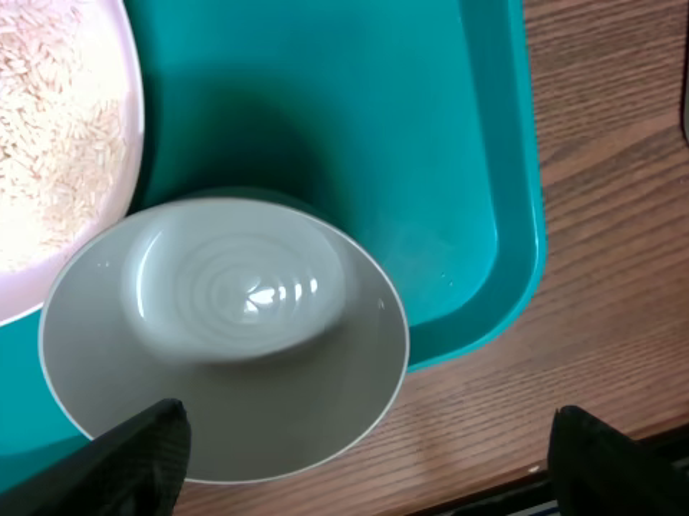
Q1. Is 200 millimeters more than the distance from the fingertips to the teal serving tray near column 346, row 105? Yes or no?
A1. Yes

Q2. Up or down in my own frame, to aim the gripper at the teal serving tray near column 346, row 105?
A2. Up

